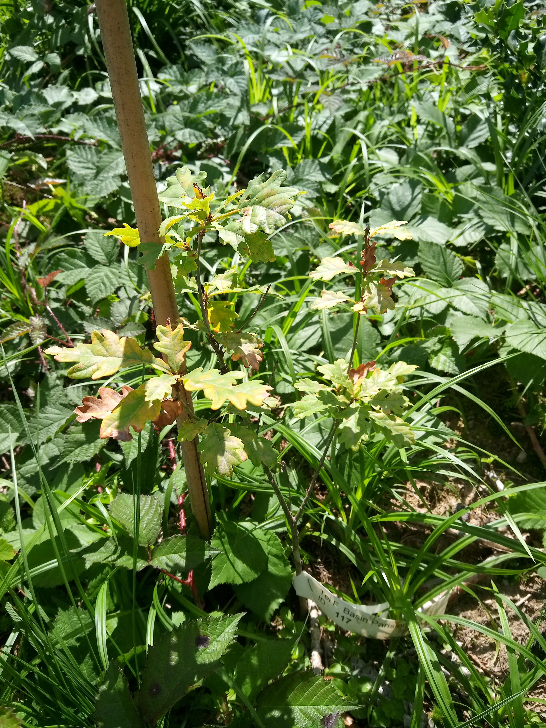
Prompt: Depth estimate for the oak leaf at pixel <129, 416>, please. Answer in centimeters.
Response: Somewhere near 42.9 centimetres.

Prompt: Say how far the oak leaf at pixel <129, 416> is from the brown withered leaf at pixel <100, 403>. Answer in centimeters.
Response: About 3.4 centimetres, straight-line.

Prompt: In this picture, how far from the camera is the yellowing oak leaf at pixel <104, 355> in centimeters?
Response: Approximately 44.9 centimetres.

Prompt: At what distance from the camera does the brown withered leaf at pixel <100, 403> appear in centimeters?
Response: Roughly 45.1 centimetres.

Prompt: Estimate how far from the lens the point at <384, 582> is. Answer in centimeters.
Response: I'd estimate 62.8 centimetres.

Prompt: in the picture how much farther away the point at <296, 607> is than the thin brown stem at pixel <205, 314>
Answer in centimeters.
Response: About 19.7 centimetres further away.

